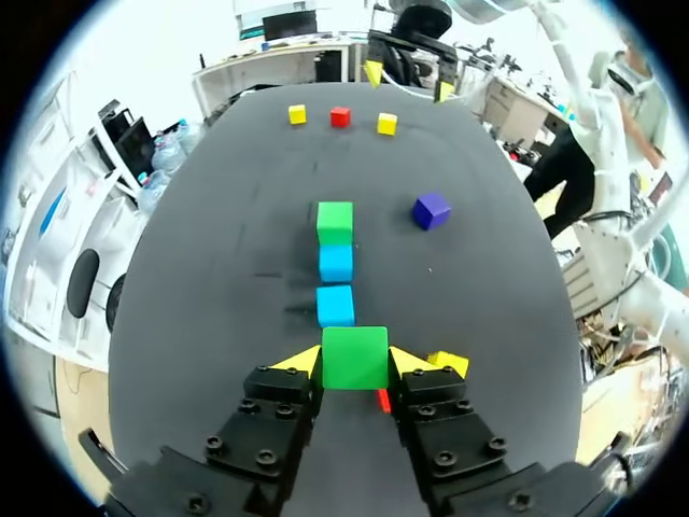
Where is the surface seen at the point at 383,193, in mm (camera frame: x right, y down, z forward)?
(39, -93, 291)

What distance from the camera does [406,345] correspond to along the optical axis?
20.0cm

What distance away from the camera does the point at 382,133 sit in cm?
36.9

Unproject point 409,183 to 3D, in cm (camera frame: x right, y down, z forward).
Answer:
(7.8, -11.4, 30.3)

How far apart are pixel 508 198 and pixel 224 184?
0.464m

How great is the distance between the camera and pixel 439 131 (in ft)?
1.287

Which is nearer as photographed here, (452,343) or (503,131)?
(452,343)

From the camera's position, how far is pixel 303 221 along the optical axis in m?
0.264

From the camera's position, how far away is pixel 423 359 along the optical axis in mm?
193

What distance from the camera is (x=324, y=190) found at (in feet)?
0.955

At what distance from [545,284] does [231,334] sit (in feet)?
1.290

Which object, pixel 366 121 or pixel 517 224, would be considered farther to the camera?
pixel 366 121

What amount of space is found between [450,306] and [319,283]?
5.44 inches

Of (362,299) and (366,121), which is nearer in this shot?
(362,299)

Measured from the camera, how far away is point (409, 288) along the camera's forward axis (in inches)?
8.97

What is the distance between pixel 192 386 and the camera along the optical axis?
0.165 meters

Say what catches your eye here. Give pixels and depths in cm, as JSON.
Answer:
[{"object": "held green cube", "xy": [354, 357], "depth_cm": 9.4}]

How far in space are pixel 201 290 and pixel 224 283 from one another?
0.032 meters
